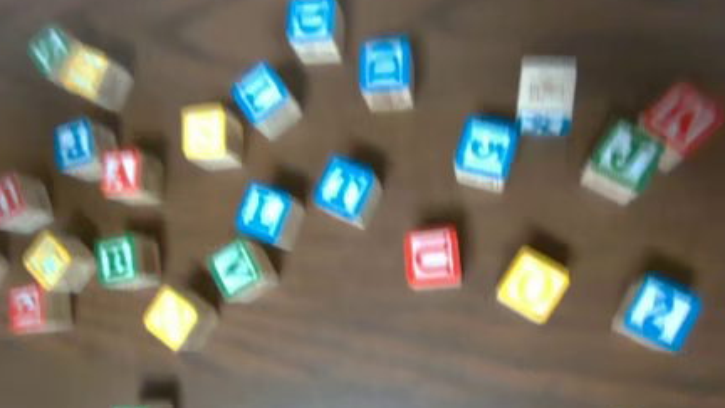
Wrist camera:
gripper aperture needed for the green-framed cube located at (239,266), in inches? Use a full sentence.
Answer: The real width of the green-framed cube located at (239,266) is roughly 1.4 inches.
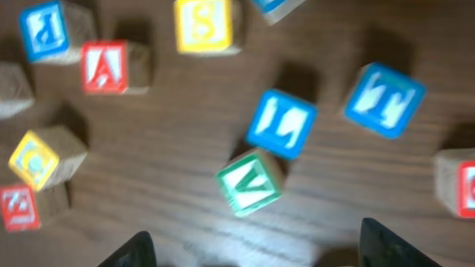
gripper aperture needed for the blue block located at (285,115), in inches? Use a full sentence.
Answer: The real width of the blue block located at (285,115) is roughly 1.2 inches.
